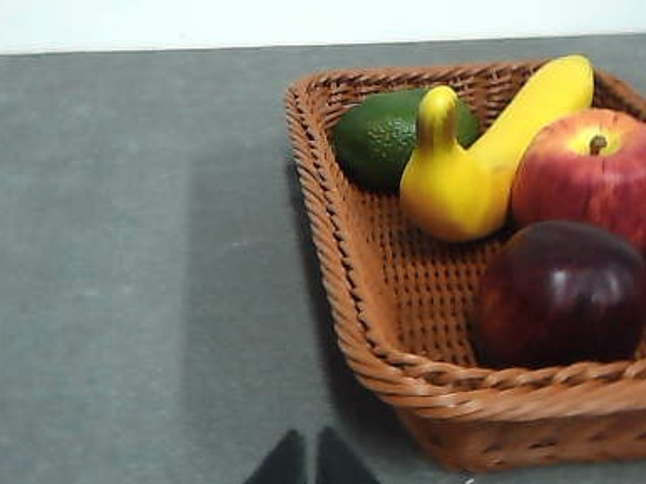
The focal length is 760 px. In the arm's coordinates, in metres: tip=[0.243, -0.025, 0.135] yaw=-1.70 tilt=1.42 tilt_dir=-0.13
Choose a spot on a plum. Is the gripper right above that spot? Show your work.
Plum: pixel (563, 293)
Where the gripper would land: below the picture
Error right in the picture ≈ 0.087 m
Error up in the picture ≈ 0.136 m
Picture right, in the arm's axes = (cos(yaw), sin(yaw)) = (cos(-1.70), sin(-1.70)) = (-0.129, -0.992)
Picture up, in the arm's axes = (-sin(yaw), cos(yaw)) = (0.992, -0.129)
Move = error right × picture right + error up × picture up = 0.087 × (-0.129, -0.992) + 0.136 × (0.992, -0.129) = (0.124, -0.104) m
Goal = tip + move = (0.243, -0.025) + (0.124, -0.104) = (0.367, -0.129) m
Length of the move = √(0.124² + (-0.104)²) = 0.162 m
Lined up (within 0.02 m)? 0.162 ≥ 0.02, so no
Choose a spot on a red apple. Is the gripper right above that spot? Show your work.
Red apple: pixel (598, 173)
Where the gripper would land: below the picture
Error right in the picture ≈ 0.119 m
Error up in the picture ≈ 0.207 m
Picture right, in the arm's axes = (cos(yaw), sin(yaw)) = (cos(-1.70), sin(-1.70)) = (-0.129, -0.992)
Picture up, in the arm's axes = (-sin(yaw), cos(yaw)) = (0.992, -0.129)
Move = error right × picture right + error up × picture up = 0.119 × (-0.129, -0.992) + 0.207 × (0.992, -0.129) = (0.190, -0.145) m
Goal = tip + move = (0.243, -0.025) + (0.190, -0.145) = (0.433, -0.170) m
Length of the move = √(0.190² + (-0.145)²) = 0.239 m
Lined up (within 0.02 m)? 0.239 ≥ 0.02, so no
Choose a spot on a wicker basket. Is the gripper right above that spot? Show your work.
Wicker basket: pixel (375, 303)
Where the gripper would land: below the picture
Error right in the picture ≈ 0.022 m
Error up in the picture ≈ 0.137 m
Picture right, in the arm's axes = (cos(yaw), sin(yaw)) = (cos(-1.70), sin(-1.70)) = (-0.129, -0.992)
Picture up, in the arm's axes = (-sin(yaw), cos(yaw)) = (0.992, -0.129)
Move = error right × picture right + error up × picture up = 0.022 × (-0.129, -0.992) + 0.137 × (0.992, -0.129) = (0.133, -0.039) m
Goal = tip + move = (0.243, -0.025) + (0.133, -0.039) = (0.376, -0.064) m
Length of the move = √(0.133² + (-0.039)²) = 0.139 m
Lined up (within 0.02 m)? 0.139 ≥ 0.02, so no
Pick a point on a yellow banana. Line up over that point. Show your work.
Yellow banana: pixel (501, 141)
Where the gripper would land: below the picture
Error right in the picture ≈ 0.093 m
Error up in the picture ≈ 0.265 m
Picture right, in the arm's axes = (cos(yaw), sin(yaw)) = (cos(-1.70), sin(-1.70)) = (-0.129, -0.992)
Picture up, in the arm's axes = (-sin(yaw), cos(yaw)) = (0.992, -0.129)
Move = error right × picture right + error up × picture up = 0.093 × (-0.129, -0.992) + 0.265 × (0.992, -0.129) = (0.251, -0.126) m
Goal = tip + move = (0.243, -0.025) + (0.251, -0.126) = (0.494, -0.151) m
Length of the move = √(0.251² + (-0.126)²) = 0.281 m
Lined up to begin with (within 0.02 m)? 0.281 ≥ 0.02, so no
